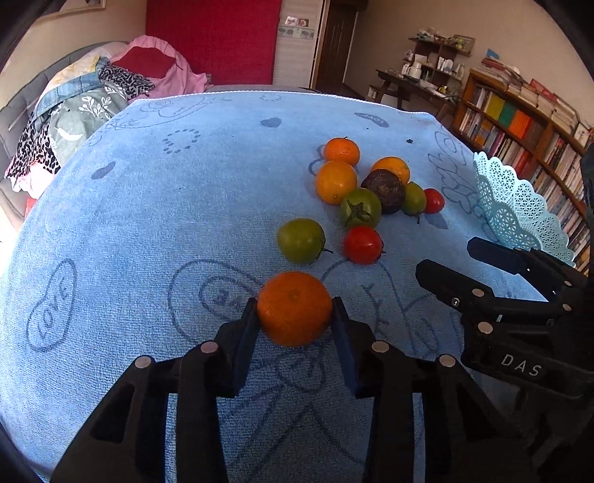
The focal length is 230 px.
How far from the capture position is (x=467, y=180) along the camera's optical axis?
0.933ft

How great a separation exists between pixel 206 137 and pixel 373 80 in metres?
4.020

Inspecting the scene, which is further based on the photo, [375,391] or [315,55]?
[315,55]

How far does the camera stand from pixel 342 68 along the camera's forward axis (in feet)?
12.997

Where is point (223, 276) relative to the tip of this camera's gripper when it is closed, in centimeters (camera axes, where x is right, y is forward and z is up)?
(-4.4, 0.7, 1.5)

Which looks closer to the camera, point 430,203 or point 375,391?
point 375,391

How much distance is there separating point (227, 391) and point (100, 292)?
11.8 centimetres

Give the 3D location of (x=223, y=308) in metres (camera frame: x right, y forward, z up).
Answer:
(-0.041, 0.124, -0.037)

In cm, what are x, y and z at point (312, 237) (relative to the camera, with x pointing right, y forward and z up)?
(1.1, 13.9, 0.5)

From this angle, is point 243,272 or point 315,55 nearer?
point 243,272

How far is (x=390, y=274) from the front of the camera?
0.517 ft

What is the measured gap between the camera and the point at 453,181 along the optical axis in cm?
27.1

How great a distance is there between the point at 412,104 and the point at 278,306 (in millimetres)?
2994

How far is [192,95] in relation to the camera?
0.376 m

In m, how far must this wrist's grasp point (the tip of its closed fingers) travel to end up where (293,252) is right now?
0.032

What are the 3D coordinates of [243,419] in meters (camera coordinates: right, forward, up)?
(-0.025, 0.087, -0.086)

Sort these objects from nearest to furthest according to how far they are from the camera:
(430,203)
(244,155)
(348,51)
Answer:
(430,203), (244,155), (348,51)

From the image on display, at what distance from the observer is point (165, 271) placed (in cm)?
13.0

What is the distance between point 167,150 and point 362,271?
24.4 centimetres

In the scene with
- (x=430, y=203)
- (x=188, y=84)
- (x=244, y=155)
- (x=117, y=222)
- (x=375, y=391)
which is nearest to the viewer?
(x=375, y=391)

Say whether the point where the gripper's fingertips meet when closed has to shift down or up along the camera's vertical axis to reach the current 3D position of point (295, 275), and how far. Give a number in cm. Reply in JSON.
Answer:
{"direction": "up", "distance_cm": 2.0}

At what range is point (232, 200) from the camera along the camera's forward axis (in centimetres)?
18.0

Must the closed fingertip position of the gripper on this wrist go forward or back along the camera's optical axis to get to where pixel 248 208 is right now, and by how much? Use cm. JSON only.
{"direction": "forward", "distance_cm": 4.7}

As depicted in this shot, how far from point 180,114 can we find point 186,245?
27.3 centimetres

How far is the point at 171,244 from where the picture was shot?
14.4 cm

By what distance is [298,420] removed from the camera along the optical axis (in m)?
0.091

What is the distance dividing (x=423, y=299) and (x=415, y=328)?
2.6 centimetres
